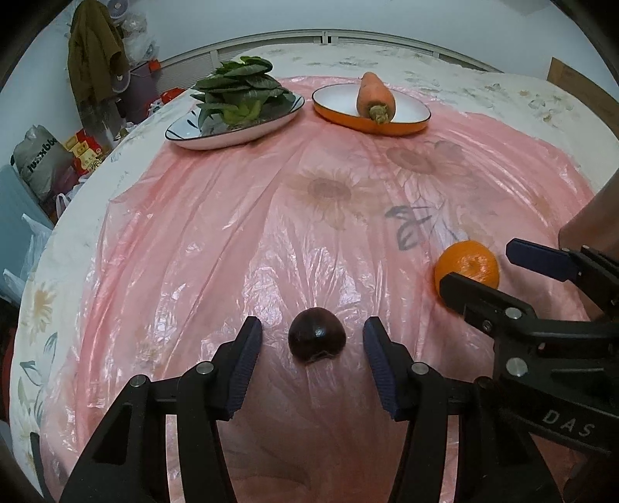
Q1. What's the minimum gripper opening that fits around the small dark round fruit?
A1. 2.7 cm

Q2. Which would the camera see as farther away: the carrot or the pink plastic sheet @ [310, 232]?
A2. The carrot

Q3. The white plate or the small dark round fruit: which one is nearer the camera?
A3. The small dark round fruit

